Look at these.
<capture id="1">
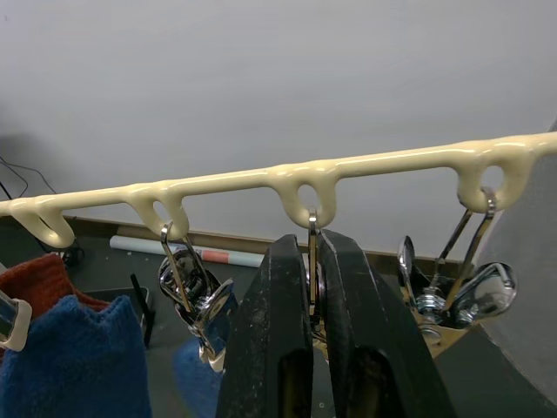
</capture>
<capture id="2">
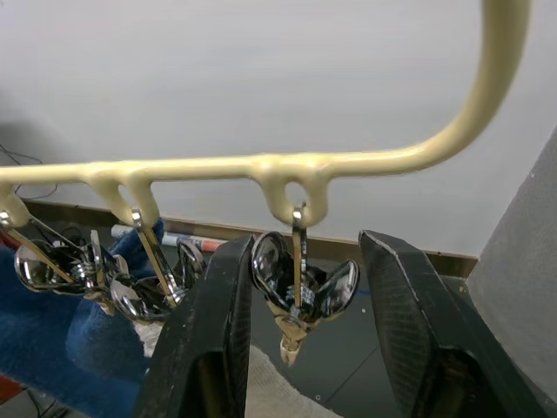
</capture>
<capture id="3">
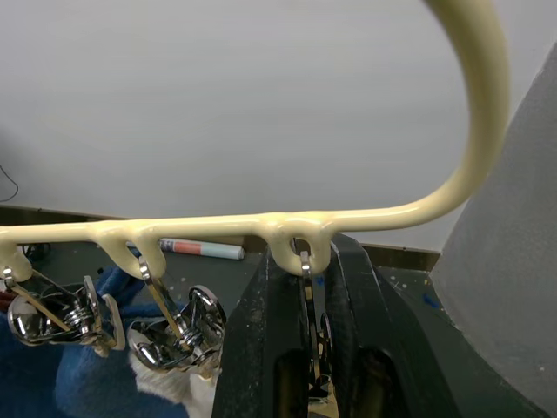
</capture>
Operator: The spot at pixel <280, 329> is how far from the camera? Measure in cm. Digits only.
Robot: 6.4
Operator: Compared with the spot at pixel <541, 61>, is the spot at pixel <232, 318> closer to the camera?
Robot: yes
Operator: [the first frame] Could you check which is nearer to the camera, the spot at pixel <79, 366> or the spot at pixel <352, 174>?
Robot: spot at pixel <352, 174>
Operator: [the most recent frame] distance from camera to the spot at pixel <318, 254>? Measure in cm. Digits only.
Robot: 7.6
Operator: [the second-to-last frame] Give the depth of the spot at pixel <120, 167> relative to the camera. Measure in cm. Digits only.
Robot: 9.6
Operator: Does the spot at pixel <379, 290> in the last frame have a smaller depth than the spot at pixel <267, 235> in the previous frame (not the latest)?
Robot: yes
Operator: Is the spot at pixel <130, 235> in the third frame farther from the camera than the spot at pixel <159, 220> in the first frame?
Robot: no
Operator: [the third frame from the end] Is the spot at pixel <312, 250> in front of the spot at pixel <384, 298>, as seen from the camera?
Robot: no
